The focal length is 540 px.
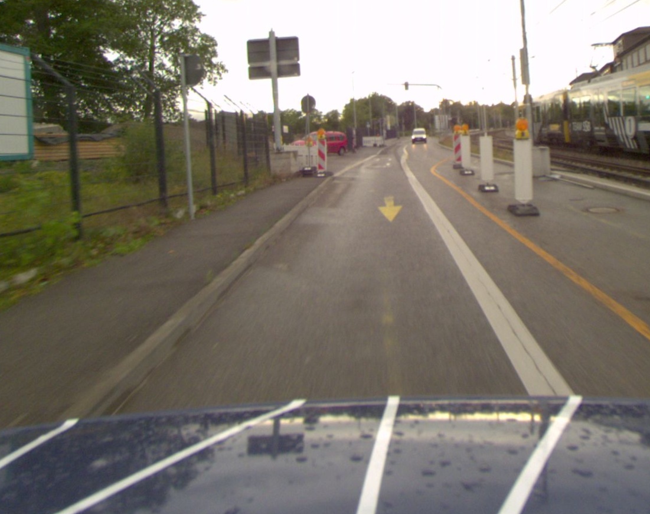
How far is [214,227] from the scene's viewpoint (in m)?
9.87

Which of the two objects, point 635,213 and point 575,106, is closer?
point 635,213

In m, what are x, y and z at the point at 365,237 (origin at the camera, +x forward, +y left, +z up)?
(8.58, -0.68, 0.33)

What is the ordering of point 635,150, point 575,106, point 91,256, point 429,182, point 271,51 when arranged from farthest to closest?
point 575,106 > point 635,150 > point 271,51 > point 429,182 > point 91,256

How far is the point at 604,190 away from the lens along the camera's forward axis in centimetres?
1123

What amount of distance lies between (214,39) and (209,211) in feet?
183

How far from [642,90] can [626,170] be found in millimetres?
4999

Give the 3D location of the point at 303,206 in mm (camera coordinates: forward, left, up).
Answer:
(11343, 375, 1072)

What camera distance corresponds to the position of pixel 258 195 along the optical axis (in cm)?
1418

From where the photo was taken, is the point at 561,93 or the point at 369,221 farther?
the point at 561,93

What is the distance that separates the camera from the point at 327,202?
12568 millimetres

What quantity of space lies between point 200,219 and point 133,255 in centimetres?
298

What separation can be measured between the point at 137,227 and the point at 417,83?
52.3 m

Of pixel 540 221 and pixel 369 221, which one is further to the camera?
pixel 369 221

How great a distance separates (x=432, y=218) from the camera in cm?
980

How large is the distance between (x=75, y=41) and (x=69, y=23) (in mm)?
8541

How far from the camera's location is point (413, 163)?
24.4 meters

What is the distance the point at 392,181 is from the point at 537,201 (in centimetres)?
656

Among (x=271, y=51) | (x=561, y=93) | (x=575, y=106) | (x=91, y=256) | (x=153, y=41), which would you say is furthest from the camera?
(x=153, y=41)

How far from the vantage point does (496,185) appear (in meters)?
14.1

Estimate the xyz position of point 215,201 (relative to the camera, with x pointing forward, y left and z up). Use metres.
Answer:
(12.08, 2.28, 1.25)

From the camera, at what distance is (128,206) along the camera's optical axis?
9945 millimetres

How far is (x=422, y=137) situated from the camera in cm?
6485
